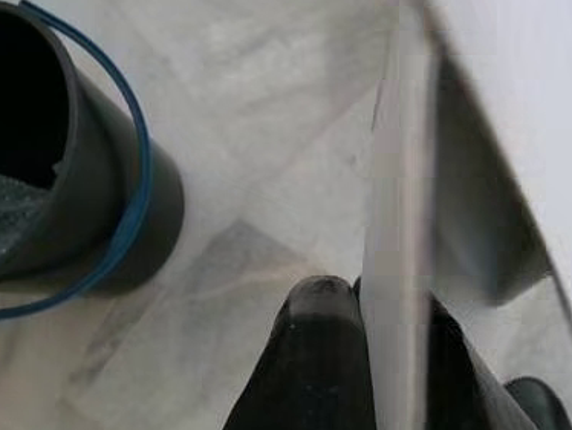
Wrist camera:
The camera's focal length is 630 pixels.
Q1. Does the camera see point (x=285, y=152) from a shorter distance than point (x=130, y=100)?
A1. Nope

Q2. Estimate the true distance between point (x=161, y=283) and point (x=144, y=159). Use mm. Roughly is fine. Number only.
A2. 215

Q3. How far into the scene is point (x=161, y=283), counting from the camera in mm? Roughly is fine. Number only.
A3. 799

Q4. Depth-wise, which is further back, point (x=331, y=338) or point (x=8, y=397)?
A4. point (x=8, y=397)

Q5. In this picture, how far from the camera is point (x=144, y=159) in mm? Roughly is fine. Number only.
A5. 641

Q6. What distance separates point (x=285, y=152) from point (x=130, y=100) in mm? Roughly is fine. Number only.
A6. 220

